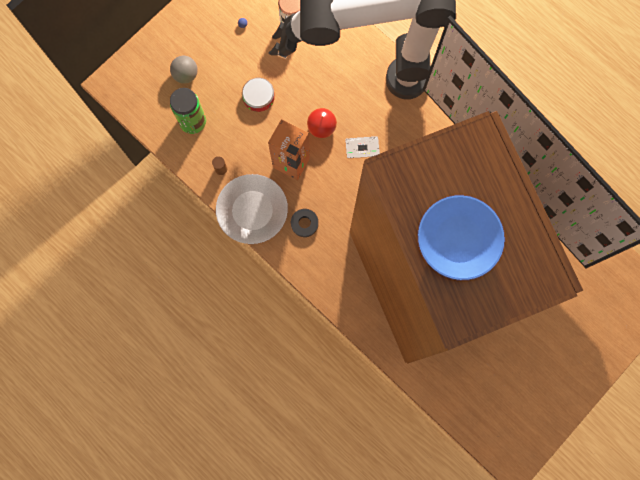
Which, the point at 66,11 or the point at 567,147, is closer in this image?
the point at 567,147

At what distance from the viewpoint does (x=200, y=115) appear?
188.9 centimetres

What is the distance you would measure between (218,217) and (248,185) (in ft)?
0.377

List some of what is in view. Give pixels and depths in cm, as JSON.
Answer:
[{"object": "plate", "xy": [251, 209], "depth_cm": 192.2}]

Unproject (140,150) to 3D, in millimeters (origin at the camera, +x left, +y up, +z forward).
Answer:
(672, 335, 2797)

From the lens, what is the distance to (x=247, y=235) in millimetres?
1900

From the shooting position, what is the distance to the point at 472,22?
9.841ft

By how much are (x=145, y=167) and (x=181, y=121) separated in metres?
1.046

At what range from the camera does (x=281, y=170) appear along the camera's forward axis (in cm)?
193.1

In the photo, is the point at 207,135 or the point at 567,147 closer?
the point at 567,147

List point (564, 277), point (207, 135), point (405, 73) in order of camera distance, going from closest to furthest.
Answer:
point (564, 277) < point (405, 73) < point (207, 135)

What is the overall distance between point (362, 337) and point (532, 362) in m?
0.425

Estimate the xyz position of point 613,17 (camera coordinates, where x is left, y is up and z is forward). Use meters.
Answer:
(-1.181, 0.895, 3.007)

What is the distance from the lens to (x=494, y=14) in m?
3.007

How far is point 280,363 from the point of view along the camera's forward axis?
8.939 ft

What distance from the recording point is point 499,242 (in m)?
1.288

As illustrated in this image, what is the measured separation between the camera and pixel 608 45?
2.982 m

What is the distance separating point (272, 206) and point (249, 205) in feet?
0.195
